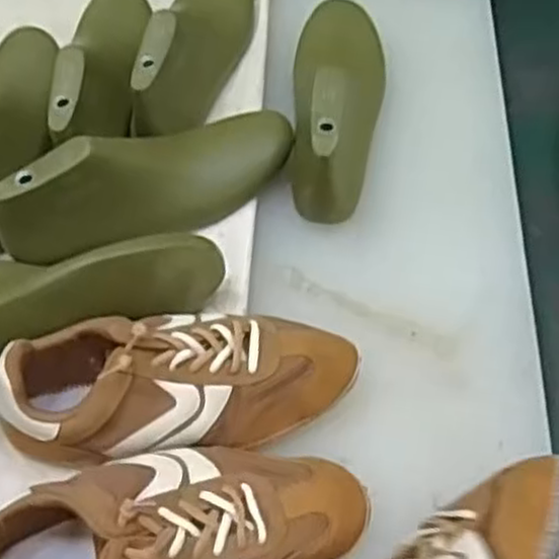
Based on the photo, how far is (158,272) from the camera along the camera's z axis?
0.58 m

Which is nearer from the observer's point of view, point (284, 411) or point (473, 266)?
point (284, 411)

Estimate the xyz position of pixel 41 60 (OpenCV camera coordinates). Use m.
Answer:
(-0.238, -0.219, 0.763)

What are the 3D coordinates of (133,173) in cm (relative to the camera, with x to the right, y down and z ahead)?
(-12.2, -8.8, 64.1)

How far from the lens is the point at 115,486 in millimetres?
493

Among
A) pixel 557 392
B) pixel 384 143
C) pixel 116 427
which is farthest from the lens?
pixel 384 143

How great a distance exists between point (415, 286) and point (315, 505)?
0.22 meters

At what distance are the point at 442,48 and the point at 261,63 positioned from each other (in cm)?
18.6

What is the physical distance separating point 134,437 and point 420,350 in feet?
0.76

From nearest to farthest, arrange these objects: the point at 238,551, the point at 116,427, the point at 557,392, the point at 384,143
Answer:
the point at 238,551
the point at 116,427
the point at 557,392
the point at 384,143

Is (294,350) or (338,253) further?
(338,253)

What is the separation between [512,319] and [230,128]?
11.29 inches

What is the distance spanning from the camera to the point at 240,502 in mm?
500

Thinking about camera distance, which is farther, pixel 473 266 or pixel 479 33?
pixel 479 33

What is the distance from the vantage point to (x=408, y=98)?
2.519 ft

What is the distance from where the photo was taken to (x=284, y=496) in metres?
0.51

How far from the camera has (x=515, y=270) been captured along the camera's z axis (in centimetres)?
64.6

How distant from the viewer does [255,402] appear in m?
0.55

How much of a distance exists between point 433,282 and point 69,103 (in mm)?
344

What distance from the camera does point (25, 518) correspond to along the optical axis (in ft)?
1.60

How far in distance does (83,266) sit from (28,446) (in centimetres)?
13.6

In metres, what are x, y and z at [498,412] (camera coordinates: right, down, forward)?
(0.161, 0.098, 0.577)

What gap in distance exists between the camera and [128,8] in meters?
0.80
